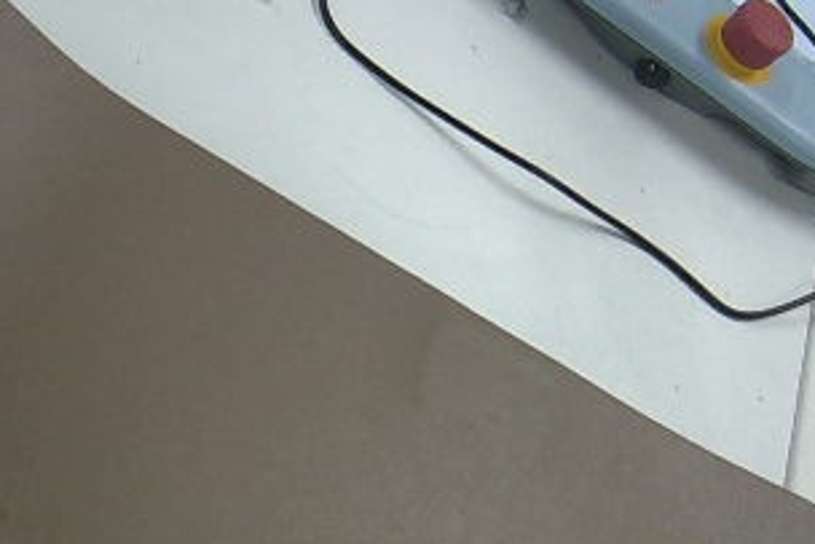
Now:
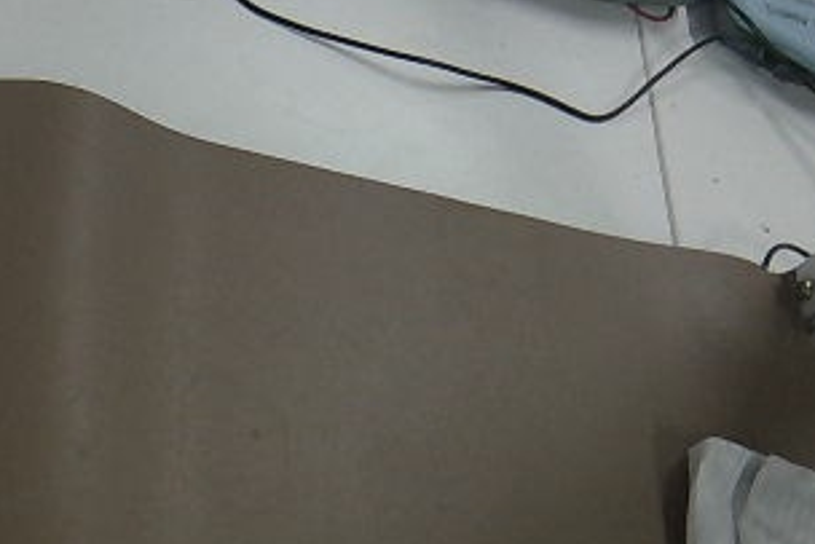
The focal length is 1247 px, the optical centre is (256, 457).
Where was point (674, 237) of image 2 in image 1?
[785, 482]
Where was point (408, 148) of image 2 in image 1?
[474, 264]
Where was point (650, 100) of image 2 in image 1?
[810, 315]
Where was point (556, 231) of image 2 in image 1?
[593, 400]
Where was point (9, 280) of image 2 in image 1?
out of view
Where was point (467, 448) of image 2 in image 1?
out of view
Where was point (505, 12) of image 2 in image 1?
[661, 153]
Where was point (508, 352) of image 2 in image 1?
[454, 537]
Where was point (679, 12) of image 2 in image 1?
out of view
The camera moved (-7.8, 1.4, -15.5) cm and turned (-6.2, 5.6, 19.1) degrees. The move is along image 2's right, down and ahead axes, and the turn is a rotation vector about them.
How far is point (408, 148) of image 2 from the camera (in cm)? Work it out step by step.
In image 1: (474, 264)
Lens distortion: small
Corrected for the turn = (474, 264) rotated by (6.2, -5.6, -19.1) degrees = (258, 86)
Shift in x = 258 - 408 = -150 px
Pixels from centre = 258 - 256 = 2 px
Depth = (focal length * move right - pixels from centre * move ahead) / shift = (1247 * (-7.8) - 2 * (-15.5)) / (-150) = (-9726.6 - (-31)) / (-150) = -9695.6 / (-150) = 64.6 cm
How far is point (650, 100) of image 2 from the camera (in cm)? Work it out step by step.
In image 1: (810, 315)
Lens distortion: small
Corrected for the turn = (810, 315) rotated by (6.2, -5.6, -19.1) degrees = (587, 33)
Shift in y = 33 - 100 = -67 px
Pixels from centre = 33 - 457 = -424 px
Depth = (focal length * move down - pixels from centre * move ahead) / shift = (1247 * 1.4 - (-424) * (-15.5)) / (-67) = (1745.8 - 6572) / (-67) = -4826.2 / (-67) = 72.0 cm
